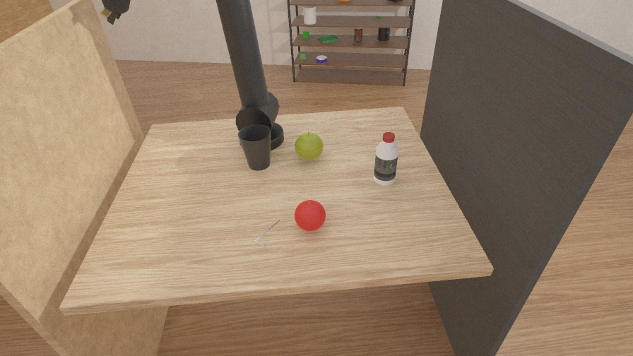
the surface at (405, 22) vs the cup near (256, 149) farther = the surface at (405, 22)
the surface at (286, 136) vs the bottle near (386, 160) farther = the surface at (286, 136)
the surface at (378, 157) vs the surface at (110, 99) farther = the surface at (110, 99)
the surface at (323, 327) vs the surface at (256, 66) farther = the surface at (323, 327)
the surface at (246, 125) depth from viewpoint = 1084 millimeters
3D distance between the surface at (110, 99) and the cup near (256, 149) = 488 millimeters
